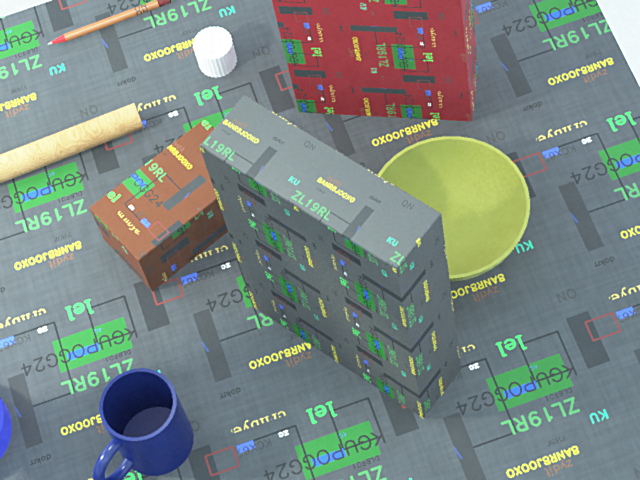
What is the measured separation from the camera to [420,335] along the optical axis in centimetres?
148.0

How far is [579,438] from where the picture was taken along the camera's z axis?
1.578 m

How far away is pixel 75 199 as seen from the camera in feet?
5.734

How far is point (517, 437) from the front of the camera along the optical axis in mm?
1585

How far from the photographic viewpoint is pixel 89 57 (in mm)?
1822

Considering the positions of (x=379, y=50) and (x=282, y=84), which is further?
(x=282, y=84)

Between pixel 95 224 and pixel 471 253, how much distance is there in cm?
35.0

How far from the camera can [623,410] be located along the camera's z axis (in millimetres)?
1585

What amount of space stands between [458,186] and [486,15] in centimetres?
19.4

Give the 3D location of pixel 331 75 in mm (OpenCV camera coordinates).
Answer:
(10, -149, 1697)

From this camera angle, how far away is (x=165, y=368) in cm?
165.5

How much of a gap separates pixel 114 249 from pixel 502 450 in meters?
0.403

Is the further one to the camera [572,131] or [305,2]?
[572,131]

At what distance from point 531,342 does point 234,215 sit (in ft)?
0.987

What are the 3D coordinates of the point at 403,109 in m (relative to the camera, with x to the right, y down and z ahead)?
(0.077, -0.121, 1.733)

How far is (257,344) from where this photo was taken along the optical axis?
1.655 meters
